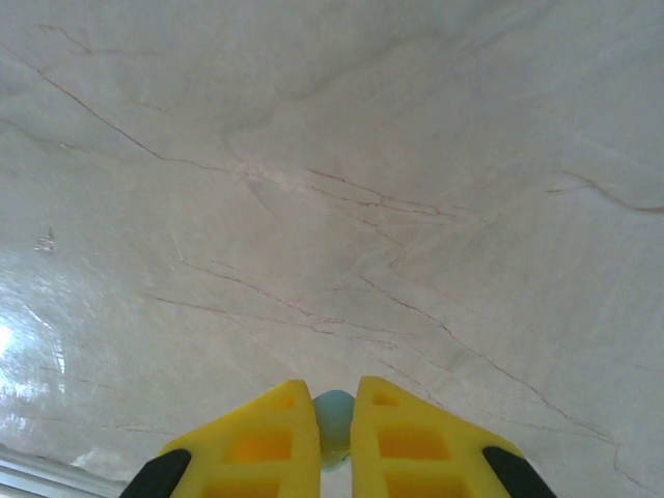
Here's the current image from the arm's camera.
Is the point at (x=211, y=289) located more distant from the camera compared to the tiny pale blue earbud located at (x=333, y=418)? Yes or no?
Yes
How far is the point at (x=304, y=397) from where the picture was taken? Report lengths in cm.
8.1
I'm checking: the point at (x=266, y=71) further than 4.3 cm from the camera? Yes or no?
Yes
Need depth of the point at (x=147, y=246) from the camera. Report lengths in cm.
11.4
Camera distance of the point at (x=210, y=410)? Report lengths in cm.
16.0
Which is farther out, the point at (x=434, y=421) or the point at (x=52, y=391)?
point at (x=52, y=391)
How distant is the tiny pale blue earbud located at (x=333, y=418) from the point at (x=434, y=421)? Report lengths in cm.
2.3
